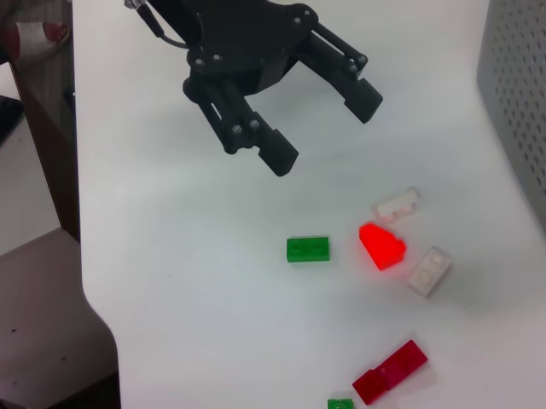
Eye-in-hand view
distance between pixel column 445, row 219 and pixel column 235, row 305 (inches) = 6.6
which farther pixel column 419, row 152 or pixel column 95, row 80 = pixel column 95, row 80
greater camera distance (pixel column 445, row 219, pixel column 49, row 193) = pixel column 49, row 193
